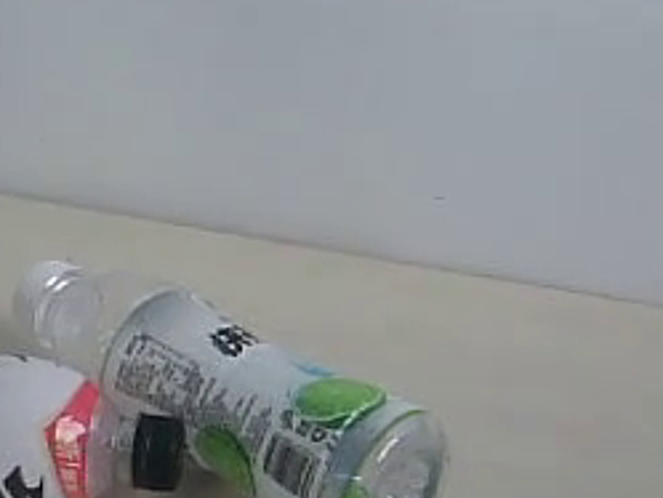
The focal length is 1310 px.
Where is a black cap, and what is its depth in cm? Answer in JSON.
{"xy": [161, 438], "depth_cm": 53.0}
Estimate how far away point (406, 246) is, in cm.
76.7
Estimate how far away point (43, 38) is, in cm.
76.9
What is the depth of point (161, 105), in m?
0.77
